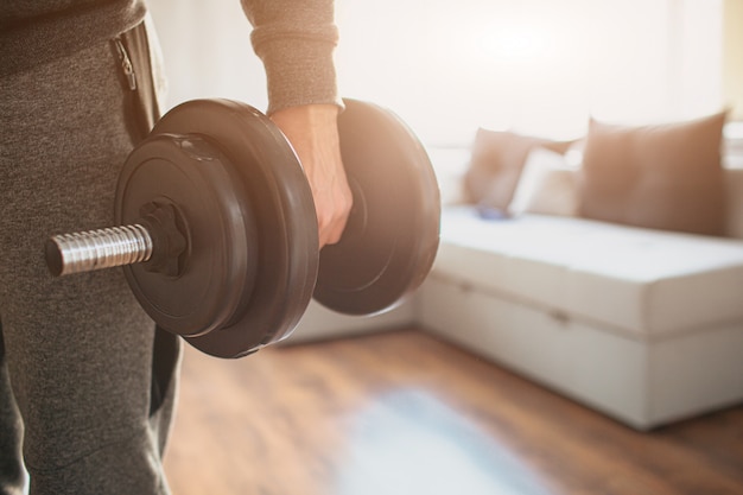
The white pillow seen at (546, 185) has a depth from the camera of 340.1 centimeters.
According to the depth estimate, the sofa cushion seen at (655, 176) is 268.8 centimeters from the camera.
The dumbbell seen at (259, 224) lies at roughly 87.0 centimeters from the camera.
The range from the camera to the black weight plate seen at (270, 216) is 85.9 centimeters.
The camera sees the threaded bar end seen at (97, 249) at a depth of 80.8 centimeters.
